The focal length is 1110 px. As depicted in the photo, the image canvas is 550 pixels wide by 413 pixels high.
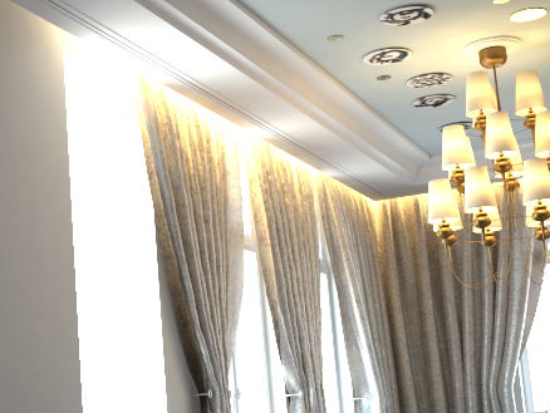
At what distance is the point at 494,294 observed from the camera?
1492cm

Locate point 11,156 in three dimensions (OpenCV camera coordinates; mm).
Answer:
(-1799, -348, 7510)

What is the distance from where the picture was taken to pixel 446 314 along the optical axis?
14.9 m

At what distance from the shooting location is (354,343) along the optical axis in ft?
45.7

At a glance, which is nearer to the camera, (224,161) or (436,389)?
(224,161)

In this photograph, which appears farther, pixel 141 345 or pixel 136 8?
pixel 141 345

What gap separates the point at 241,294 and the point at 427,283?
16.3 feet

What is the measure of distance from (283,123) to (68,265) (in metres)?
3.70

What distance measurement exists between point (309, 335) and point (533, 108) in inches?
139

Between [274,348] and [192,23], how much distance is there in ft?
15.2

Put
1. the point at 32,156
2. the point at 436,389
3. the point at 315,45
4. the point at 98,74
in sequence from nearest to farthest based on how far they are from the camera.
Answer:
the point at 32,156
the point at 98,74
the point at 315,45
the point at 436,389

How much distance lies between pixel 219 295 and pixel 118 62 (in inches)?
91.4

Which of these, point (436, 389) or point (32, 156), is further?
point (436, 389)

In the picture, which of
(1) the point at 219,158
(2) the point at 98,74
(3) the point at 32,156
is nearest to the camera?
(3) the point at 32,156

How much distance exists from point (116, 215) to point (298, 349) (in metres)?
3.12

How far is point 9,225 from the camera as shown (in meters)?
7.35

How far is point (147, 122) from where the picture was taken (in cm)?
956

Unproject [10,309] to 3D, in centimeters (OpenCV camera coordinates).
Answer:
(-174, 68, 721)

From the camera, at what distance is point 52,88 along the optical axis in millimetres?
8164

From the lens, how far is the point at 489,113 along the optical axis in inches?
378

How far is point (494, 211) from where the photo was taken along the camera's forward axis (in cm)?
1044

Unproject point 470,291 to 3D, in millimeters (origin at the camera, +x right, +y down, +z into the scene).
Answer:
(2504, 1112, 14787)

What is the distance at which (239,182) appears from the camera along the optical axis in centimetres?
1107
